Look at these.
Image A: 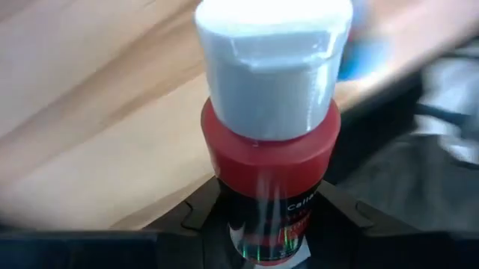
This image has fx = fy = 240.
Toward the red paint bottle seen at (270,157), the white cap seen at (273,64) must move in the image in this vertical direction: down.
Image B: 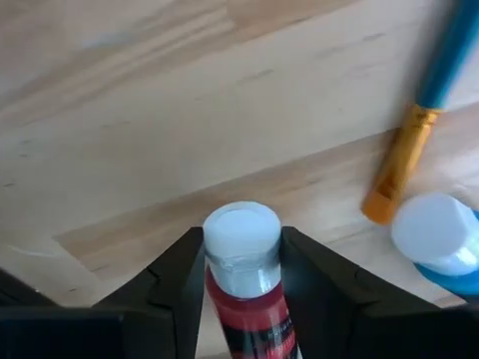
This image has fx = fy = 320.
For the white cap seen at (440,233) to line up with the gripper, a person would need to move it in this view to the left.
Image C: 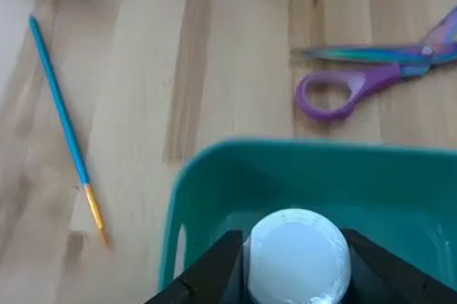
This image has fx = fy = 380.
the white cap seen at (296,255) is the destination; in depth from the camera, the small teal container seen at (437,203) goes closer
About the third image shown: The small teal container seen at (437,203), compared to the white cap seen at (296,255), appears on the right side in the image.
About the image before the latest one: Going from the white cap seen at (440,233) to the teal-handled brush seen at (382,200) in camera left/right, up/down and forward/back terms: 1.7 centimeters to the left, 1.1 centimeters up and 0.7 centimeters forward.
